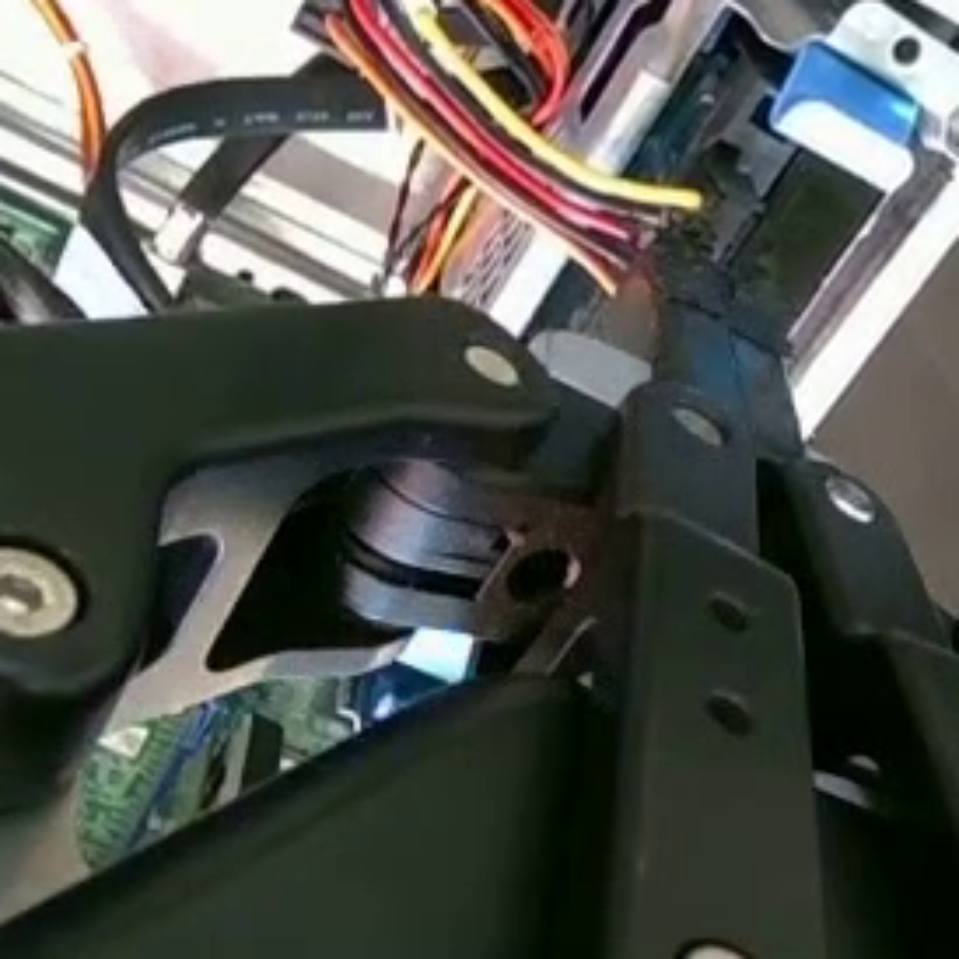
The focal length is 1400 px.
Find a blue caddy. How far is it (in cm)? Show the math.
Pixel: (852, 103)
Edge pixels: (785, 80), (914, 151)
Apparent size = sqrt((914 - 785)^2 + (151 - 80)^2) = 147 px
True size ≈ 1.7 cm
Depth = focal length * true size / apparent size = 1400 * 1.7 / 147 = 16.2 cm
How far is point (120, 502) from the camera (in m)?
0.080
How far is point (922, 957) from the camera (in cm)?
8.1
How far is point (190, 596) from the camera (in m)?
0.095
